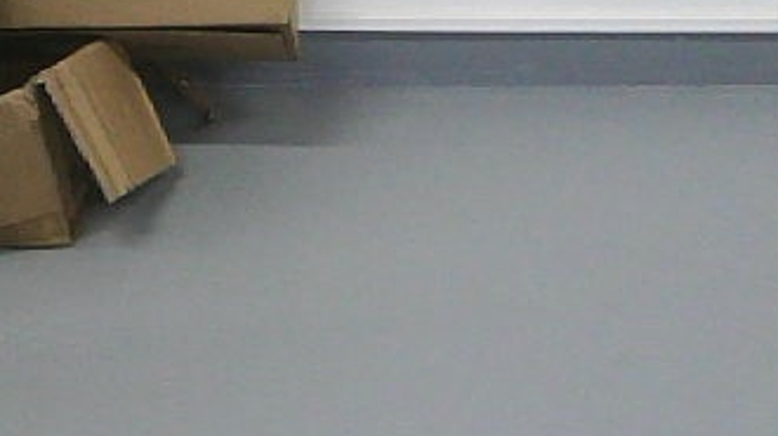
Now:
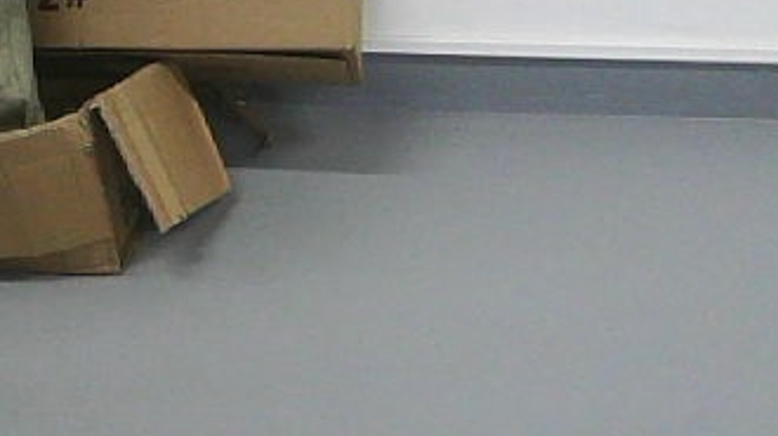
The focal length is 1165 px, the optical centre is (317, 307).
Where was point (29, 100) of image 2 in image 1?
out of view
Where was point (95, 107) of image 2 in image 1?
[40, 82]
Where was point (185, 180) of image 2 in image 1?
[130, 153]
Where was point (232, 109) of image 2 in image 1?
[175, 89]
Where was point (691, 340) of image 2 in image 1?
[613, 292]
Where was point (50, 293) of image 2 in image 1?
[2, 265]
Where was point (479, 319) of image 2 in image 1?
[415, 278]
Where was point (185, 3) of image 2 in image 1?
out of view
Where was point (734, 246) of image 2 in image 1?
[654, 204]
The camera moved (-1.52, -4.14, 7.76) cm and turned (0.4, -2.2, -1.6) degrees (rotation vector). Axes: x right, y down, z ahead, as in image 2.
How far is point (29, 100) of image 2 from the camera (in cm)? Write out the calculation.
Match in image 1: out of view, so can't triangulate
Depth ≈ 157.3 cm
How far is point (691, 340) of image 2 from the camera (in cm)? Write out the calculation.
Match in image 1: (613, 292)
Lens distortion: small
Corrected for the turn = (613, 292) rotated by (-0.4, 2.2, 1.6) degrees = (661, 309)
Disparity in y = 309 - 340 = -31 px
Pixels from centre = 309 - 307 = 2 px
Depth = (focal length * move down - pixels from centre * move ahead) / disparity = (1165 * (-4.14) - 2 * 7.76) / (-31) = (-4823.1 - 15.52) / (-31) = -4838.62 / (-31) = 156.1 cm
